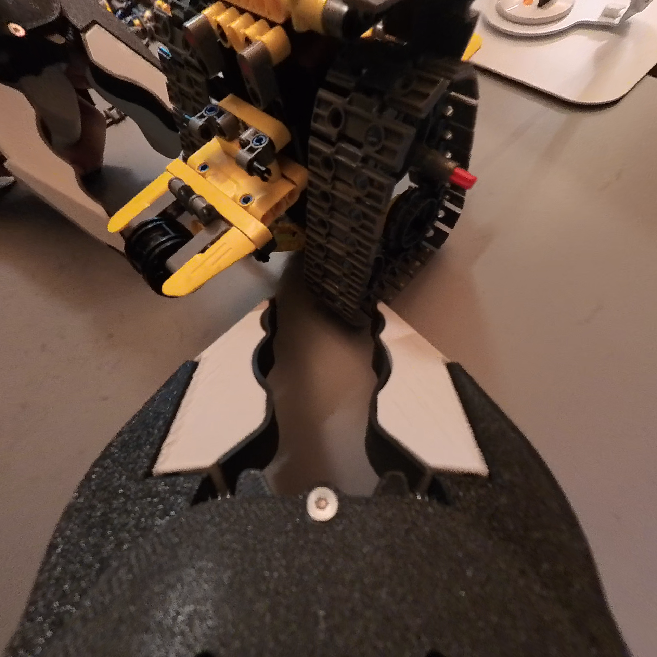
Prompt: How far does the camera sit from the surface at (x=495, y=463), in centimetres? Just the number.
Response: 6.3

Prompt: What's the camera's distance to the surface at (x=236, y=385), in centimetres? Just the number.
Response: 8.3

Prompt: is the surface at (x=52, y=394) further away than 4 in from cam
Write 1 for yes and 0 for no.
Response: 1

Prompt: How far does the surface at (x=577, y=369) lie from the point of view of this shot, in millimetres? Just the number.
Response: 147

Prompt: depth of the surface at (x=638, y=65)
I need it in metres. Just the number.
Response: 0.212

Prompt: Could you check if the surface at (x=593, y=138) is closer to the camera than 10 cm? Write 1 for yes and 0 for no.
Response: 0

